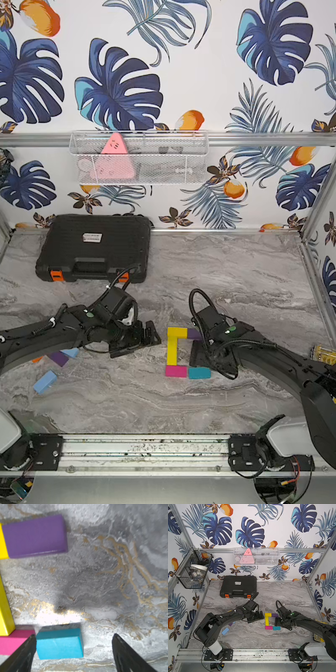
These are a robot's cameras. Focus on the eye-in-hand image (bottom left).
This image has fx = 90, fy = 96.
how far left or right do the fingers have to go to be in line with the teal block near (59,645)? left by 1.9 cm
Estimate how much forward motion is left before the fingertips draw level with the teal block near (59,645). approximately 0.9 cm
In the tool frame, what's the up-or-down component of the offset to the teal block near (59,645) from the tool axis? down by 2.2 cm
